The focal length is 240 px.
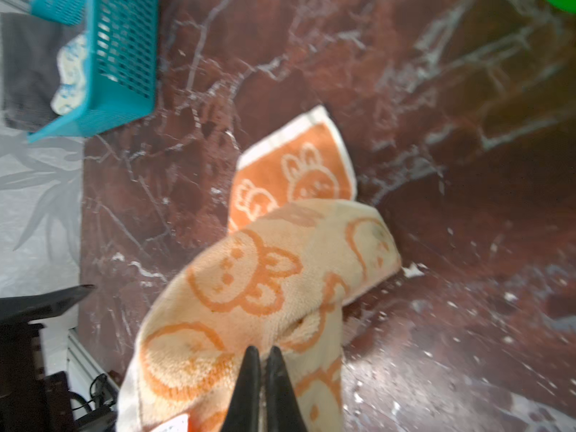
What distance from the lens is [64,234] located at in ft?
1.863

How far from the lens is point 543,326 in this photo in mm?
160

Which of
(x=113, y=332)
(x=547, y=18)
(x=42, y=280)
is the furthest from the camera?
(x=42, y=280)

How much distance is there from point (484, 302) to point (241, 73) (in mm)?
295

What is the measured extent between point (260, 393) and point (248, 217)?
19.7 centimetres

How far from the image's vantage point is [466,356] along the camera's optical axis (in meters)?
0.176

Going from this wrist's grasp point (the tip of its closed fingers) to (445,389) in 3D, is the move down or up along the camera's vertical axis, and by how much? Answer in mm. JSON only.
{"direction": "down", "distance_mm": 61}

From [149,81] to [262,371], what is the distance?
42.3 cm

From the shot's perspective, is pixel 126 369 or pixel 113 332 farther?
pixel 113 332

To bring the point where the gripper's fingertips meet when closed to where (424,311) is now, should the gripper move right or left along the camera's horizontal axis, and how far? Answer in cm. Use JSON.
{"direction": "right", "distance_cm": 10.9}

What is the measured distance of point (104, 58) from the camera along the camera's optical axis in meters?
0.284

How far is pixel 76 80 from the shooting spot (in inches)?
16.34

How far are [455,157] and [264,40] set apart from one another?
0.704 ft

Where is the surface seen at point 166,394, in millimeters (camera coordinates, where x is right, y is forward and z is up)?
(-51, 95, -69)

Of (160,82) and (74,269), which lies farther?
(74,269)

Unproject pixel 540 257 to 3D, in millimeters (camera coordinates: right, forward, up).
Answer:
(145, 161, -23)

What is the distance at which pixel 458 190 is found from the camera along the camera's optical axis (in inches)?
7.07

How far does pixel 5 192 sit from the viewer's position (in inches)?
18.61

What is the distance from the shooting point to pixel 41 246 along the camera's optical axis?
0.531 m

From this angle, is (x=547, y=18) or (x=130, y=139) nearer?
(x=547, y=18)

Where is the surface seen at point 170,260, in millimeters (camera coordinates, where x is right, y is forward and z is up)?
(-178, 348, -63)

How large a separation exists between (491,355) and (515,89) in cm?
15.5

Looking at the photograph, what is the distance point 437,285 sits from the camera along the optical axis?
7.26 inches

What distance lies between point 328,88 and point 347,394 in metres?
0.251

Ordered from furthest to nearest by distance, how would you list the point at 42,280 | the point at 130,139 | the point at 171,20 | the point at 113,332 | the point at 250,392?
the point at 42,280 → the point at 113,332 → the point at 130,139 → the point at 171,20 → the point at 250,392

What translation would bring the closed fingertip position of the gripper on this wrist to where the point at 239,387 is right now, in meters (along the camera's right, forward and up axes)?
(-0.002, -0.023, 0.004)

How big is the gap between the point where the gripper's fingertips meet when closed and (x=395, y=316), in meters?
0.141
